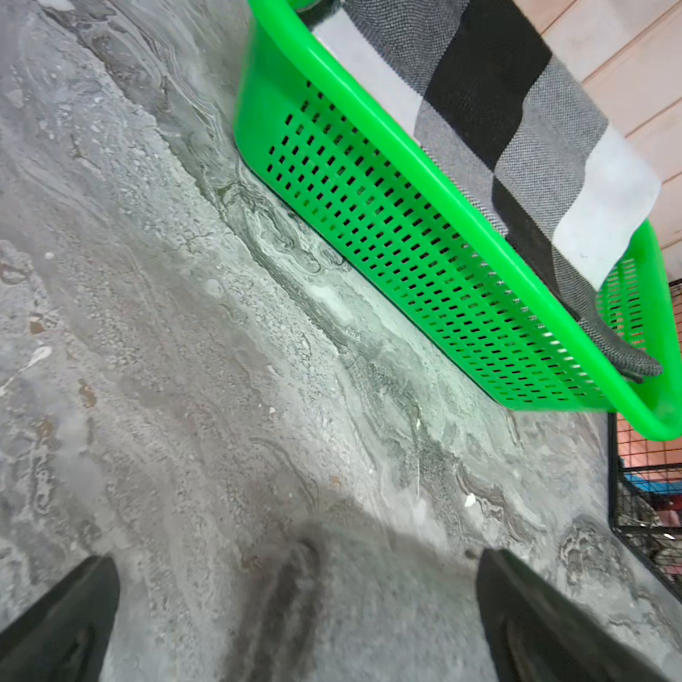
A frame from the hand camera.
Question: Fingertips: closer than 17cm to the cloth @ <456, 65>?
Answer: No

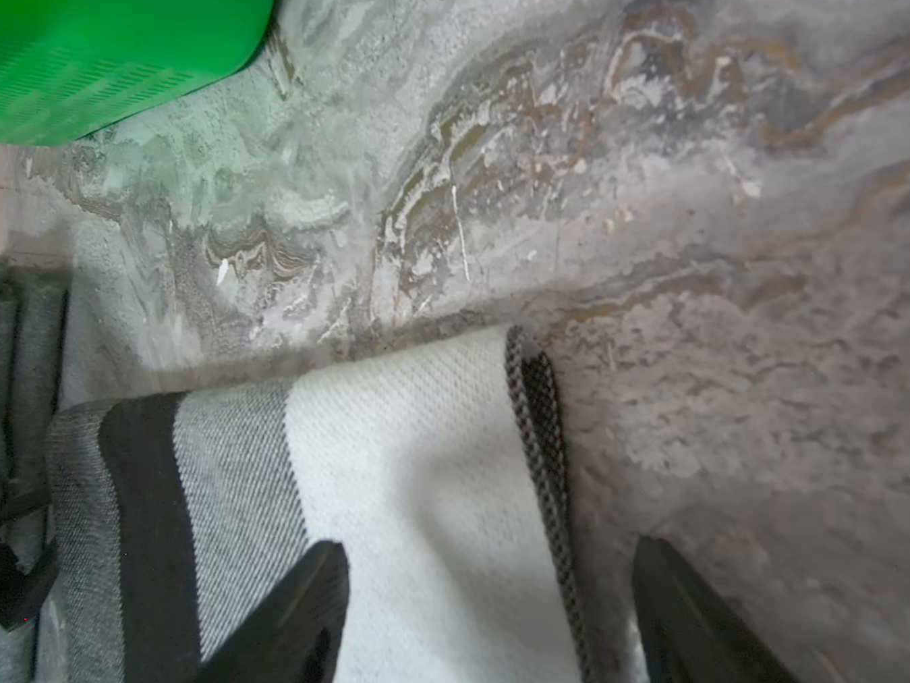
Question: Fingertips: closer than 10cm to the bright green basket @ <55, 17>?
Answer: No

